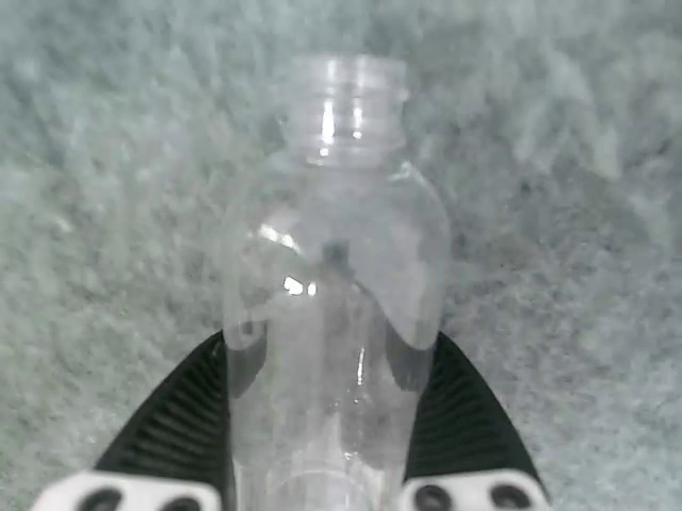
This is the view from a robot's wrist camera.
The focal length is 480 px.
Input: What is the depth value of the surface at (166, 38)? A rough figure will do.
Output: About 98mm
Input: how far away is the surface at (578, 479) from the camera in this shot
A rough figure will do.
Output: About 143mm
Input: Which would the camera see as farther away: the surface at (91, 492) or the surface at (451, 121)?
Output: The surface at (451, 121)
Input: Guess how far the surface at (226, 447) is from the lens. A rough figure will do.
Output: About 89mm
